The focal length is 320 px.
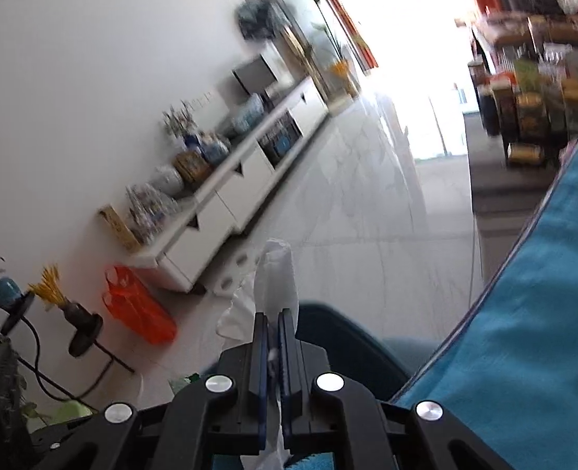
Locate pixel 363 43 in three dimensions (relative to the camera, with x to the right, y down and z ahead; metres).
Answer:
(0.797, -1.973, 2.832)

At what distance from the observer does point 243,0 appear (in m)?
2.356

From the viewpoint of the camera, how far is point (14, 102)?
1.062 meters

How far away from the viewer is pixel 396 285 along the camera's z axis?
1.074 m

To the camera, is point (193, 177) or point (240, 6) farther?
point (240, 6)

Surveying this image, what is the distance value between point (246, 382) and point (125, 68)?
6.701ft

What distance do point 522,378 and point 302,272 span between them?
1272 millimetres

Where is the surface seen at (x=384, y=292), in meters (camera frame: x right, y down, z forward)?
(0.335, 0.200, 1.082)

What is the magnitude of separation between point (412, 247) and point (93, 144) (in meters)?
1.605

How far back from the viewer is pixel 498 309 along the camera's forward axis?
0.451 ft

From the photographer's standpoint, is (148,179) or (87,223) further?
(148,179)

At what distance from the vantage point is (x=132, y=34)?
157.5 centimetres

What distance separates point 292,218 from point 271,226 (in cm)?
12.4

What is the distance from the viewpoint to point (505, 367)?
11.3 cm

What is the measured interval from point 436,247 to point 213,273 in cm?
112.6

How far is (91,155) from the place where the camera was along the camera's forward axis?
1.408m

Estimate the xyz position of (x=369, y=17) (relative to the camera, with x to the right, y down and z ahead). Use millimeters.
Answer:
(912, -2353, 2820)

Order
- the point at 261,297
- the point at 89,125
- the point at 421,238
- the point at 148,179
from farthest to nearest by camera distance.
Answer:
1. the point at 148,179
2. the point at 89,125
3. the point at 421,238
4. the point at 261,297

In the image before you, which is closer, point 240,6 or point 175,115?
point 175,115

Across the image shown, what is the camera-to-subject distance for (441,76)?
2.260 m

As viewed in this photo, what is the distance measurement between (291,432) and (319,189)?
178.9cm

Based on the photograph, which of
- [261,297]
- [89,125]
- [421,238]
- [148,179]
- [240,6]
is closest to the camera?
[261,297]

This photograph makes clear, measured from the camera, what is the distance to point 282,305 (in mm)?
118
